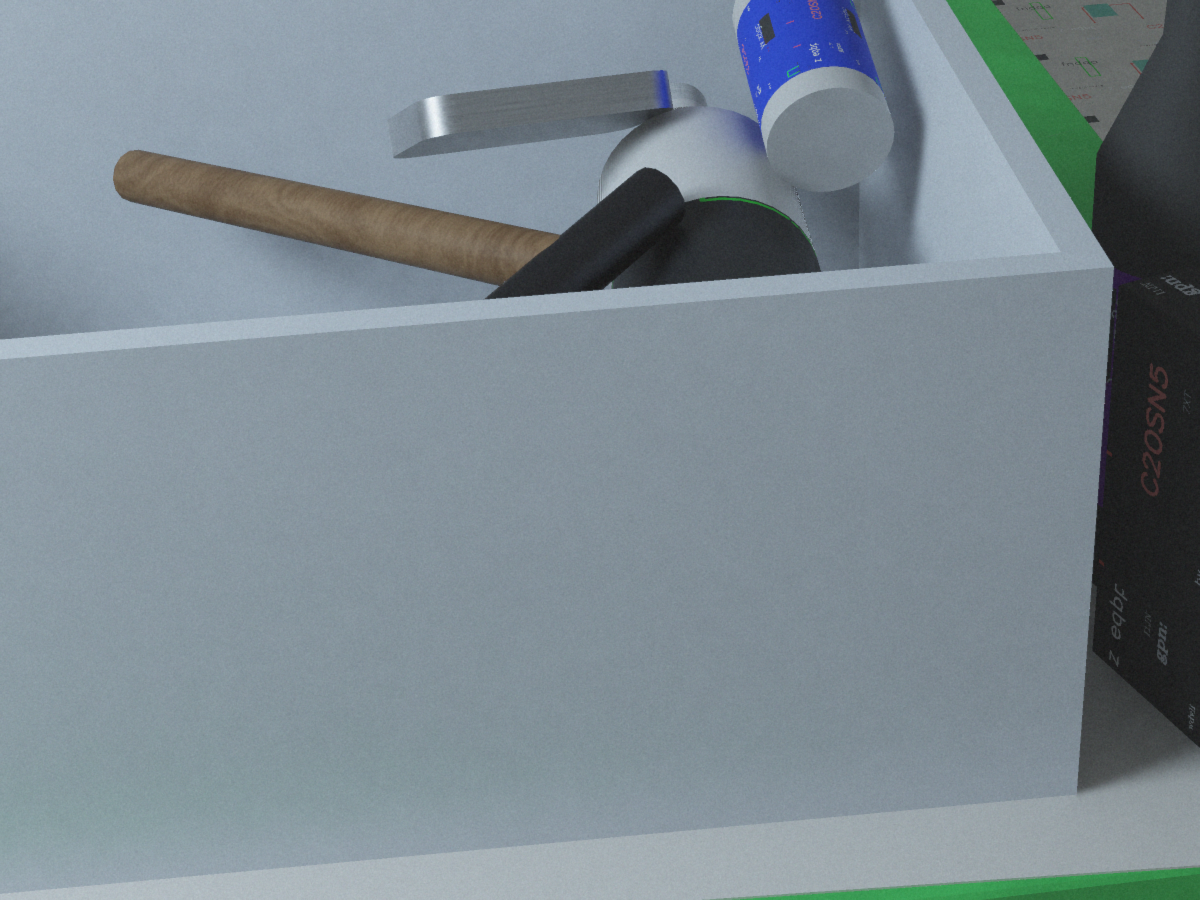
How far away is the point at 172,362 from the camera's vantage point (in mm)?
720

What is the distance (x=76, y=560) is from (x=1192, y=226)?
0.432 m

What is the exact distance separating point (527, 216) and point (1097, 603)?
14.62 inches

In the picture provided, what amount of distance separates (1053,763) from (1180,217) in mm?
213

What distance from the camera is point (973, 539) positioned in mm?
779

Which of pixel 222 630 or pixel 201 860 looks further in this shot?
pixel 201 860

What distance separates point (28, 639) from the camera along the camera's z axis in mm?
769

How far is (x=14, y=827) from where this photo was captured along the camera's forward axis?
0.810 m

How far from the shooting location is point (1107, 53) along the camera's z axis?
388.5 cm

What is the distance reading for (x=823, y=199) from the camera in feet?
3.719

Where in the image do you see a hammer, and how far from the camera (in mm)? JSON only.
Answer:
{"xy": [418, 227], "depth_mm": 915}

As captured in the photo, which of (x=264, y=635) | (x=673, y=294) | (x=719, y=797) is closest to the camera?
(x=673, y=294)

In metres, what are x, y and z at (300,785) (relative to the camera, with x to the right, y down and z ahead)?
(-0.108, 0.121, 0.810)

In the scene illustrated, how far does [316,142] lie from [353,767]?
0.395 m

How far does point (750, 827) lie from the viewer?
83.5 centimetres

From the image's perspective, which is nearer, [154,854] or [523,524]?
[523,524]

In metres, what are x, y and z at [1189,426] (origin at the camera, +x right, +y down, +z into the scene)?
(0.214, -0.009, 0.812)

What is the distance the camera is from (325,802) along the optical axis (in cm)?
81.5
